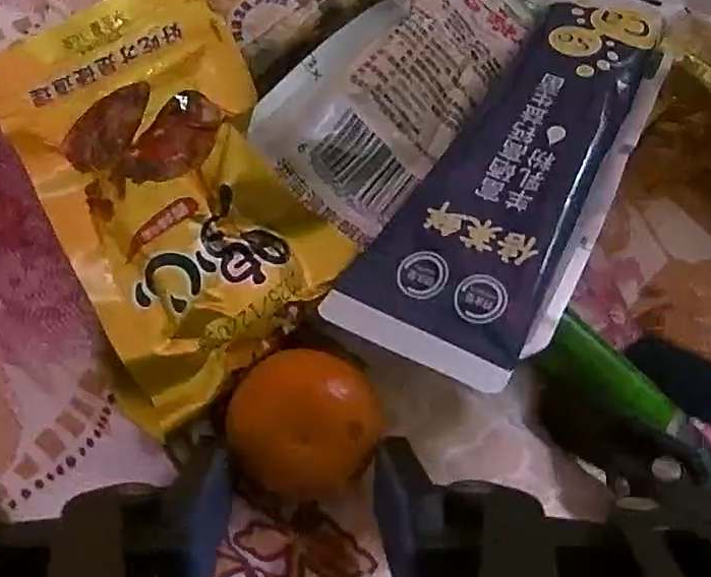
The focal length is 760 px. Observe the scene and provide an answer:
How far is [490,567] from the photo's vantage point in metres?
0.082

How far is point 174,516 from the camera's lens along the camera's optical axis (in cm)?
10.0

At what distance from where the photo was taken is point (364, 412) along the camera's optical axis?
0.519ft

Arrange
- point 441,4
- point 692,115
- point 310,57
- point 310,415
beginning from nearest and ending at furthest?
1. point 310,415
2. point 310,57
3. point 441,4
4. point 692,115

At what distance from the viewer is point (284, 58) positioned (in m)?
0.192

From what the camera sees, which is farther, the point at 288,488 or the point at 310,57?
the point at 310,57

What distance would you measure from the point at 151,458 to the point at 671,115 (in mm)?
198

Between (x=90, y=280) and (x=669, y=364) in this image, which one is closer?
(x=90, y=280)

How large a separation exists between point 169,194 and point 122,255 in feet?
0.059

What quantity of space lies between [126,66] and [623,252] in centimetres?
15.9

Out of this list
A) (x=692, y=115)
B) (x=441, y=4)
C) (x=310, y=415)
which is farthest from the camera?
(x=692, y=115)

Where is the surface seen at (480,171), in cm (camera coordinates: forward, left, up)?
(18.8, -3.2, 3.0)

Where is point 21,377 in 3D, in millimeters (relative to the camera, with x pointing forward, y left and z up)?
(153, 73, -20)

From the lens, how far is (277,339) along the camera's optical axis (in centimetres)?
17.2

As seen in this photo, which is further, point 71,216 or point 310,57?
point 310,57

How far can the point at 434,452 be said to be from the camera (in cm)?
18.1

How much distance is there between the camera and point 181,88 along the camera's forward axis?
17.6cm

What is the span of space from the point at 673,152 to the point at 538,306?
0.113 m

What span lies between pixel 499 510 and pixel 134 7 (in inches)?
5.84

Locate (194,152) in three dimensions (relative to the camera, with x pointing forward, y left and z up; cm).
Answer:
(17.3, 3.8, 3.2)

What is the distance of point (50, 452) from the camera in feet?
0.469

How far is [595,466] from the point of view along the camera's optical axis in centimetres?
19.2

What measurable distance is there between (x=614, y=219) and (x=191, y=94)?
139 millimetres
